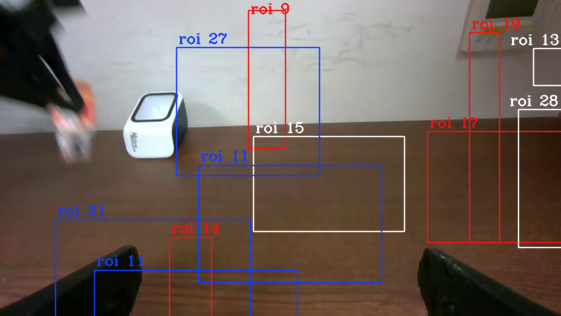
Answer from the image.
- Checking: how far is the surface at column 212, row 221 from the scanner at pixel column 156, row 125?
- 23.4cm
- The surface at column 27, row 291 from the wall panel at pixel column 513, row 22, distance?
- 80.7cm
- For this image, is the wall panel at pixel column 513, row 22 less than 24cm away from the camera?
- No
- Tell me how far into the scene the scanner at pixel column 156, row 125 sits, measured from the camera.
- 50.2cm
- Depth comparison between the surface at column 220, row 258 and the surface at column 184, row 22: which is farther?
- The surface at column 184, row 22
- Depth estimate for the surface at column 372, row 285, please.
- 27.4cm
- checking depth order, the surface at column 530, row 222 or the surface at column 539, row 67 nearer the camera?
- The surface at column 530, row 222
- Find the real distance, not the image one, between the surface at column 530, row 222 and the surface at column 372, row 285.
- 22.7cm
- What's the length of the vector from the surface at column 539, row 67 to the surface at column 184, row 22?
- 70.0cm
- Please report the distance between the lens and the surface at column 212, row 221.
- 36.6cm
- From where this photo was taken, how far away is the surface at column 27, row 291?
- 28.7cm
